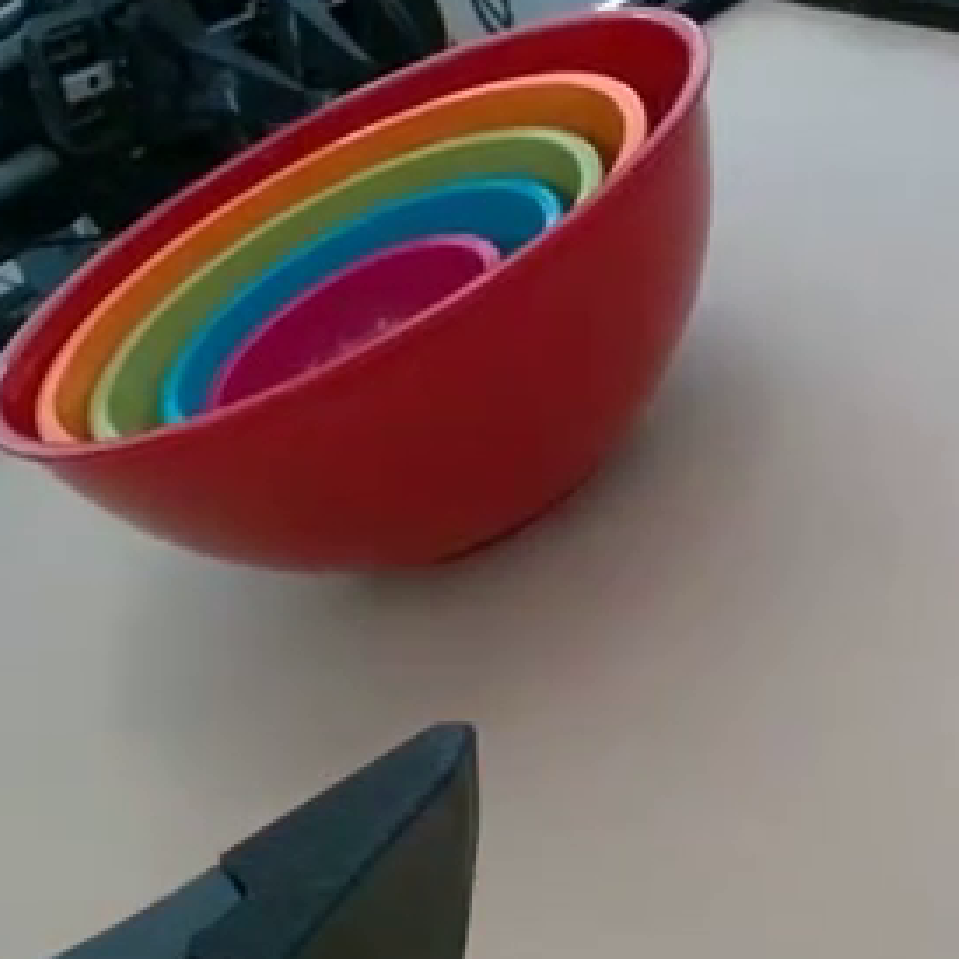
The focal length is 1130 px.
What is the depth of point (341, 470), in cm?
30.4
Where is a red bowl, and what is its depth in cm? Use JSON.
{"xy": [414, 449], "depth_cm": 30.4}
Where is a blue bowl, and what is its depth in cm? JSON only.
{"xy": [502, 211], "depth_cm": 42.5}
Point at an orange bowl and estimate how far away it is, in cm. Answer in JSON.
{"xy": [579, 103], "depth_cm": 40.8}
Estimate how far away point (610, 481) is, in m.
0.399
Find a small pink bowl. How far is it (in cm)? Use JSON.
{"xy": [414, 274], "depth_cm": 43.7}
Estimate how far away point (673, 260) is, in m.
0.329
